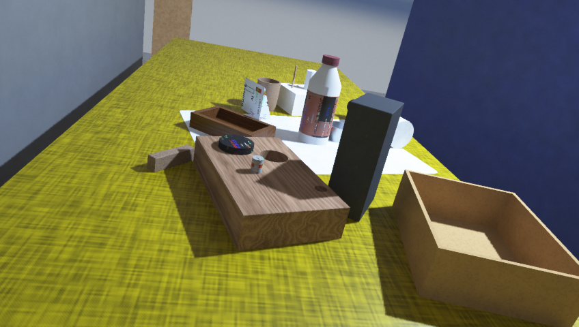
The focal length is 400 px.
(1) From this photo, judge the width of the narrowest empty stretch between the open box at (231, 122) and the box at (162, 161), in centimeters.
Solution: 9.6
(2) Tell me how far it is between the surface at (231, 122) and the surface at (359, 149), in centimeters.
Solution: 32.1
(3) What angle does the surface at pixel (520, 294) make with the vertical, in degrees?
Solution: 0
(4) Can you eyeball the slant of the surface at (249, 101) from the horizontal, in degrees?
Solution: 90
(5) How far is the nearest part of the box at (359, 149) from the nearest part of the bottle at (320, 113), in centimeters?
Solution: 15.9
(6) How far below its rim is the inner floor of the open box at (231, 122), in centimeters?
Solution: 1.8
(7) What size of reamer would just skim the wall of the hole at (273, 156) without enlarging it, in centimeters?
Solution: 3.9
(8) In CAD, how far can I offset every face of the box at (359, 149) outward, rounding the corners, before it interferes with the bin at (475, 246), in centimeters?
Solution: 2.7
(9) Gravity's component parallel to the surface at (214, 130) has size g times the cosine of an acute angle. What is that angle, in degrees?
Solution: 0
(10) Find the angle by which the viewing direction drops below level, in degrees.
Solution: 23
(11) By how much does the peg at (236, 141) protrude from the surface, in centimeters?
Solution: 0.9
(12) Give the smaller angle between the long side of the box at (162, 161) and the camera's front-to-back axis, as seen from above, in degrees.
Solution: 29
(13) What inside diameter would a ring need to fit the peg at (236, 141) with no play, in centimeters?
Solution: 4.7
